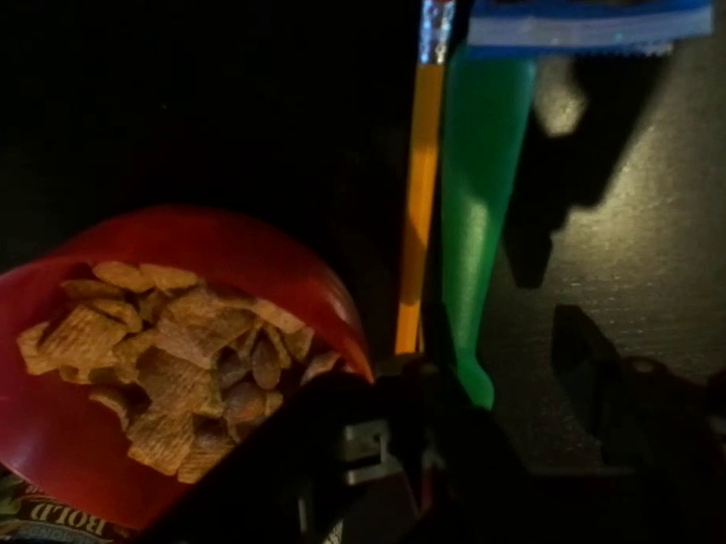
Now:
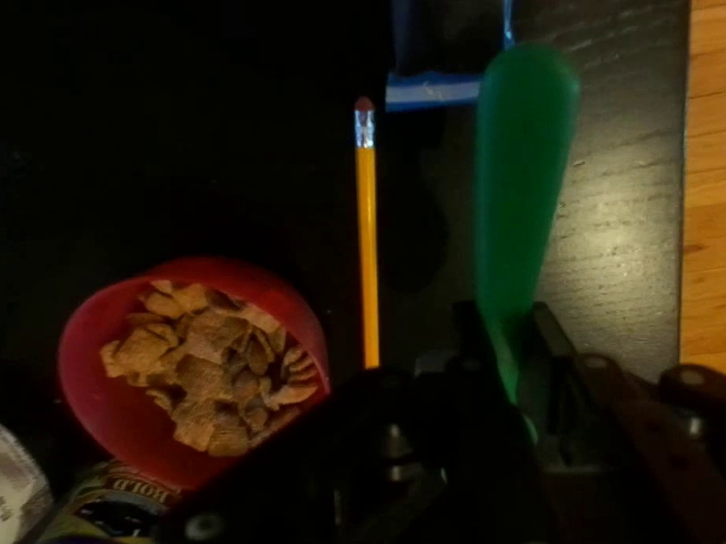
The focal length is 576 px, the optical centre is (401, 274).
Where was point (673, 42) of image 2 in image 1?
out of view
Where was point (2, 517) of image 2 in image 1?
out of view
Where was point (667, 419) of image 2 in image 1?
on the gripper
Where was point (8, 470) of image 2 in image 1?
out of view
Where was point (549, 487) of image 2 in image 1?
on the gripper
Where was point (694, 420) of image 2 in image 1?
on the gripper
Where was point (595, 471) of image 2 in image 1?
on the gripper
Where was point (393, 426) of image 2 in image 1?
on the gripper
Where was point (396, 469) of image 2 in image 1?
on the gripper
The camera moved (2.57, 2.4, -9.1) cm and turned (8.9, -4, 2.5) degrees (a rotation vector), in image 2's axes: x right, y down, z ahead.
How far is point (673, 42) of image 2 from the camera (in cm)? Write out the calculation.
In image 1: out of view, so can't triangulate
Estimated depth ≈ 22.8 cm
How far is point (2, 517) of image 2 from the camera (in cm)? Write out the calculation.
In image 1: out of view, so can't triangulate
Estimated depth ≈ 28.5 cm
